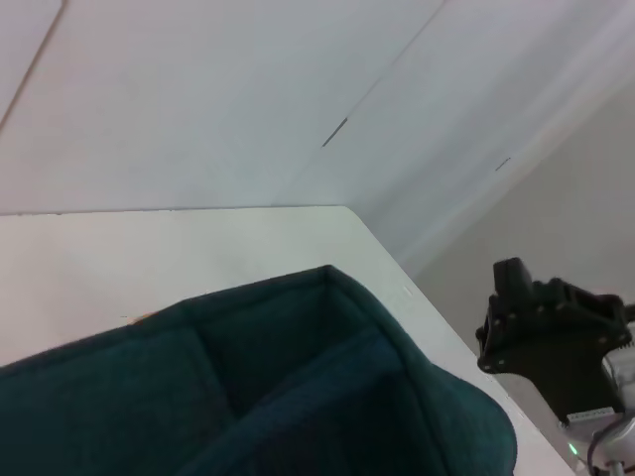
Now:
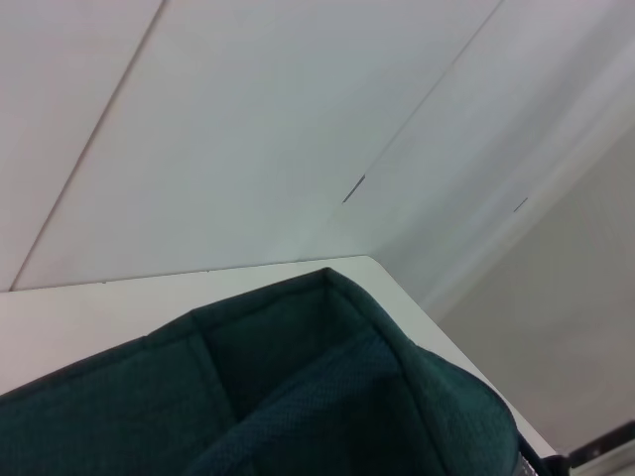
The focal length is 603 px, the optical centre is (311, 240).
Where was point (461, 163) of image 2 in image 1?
[447, 112]
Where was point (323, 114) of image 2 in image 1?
[303, 44]
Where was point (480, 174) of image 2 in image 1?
[466, 125]
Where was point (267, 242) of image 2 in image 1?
[239, 184]
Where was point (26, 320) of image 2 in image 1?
out of view
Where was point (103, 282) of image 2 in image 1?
[57, 216]
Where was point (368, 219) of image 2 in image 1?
[347, 167]
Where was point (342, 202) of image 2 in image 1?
[321, 146]
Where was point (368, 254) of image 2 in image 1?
[346, 204]
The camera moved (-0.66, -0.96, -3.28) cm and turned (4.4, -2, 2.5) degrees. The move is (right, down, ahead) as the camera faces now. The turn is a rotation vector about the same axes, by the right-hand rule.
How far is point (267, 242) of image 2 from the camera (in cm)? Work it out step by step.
In image 1: (239, 184)
Lens distortion: small
With the camera's turn undone = (239, 184) rotated by (-4.4, 2, -2.5) degrees = (259, 233)
Shift in y = 233 - 242 = -9 px, too small to triangulate
Estimated depth: about 69.7 cm
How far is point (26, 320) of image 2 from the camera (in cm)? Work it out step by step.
In image 1: out of view, so can't triangulate
Estimated depth: about 46.3 cm
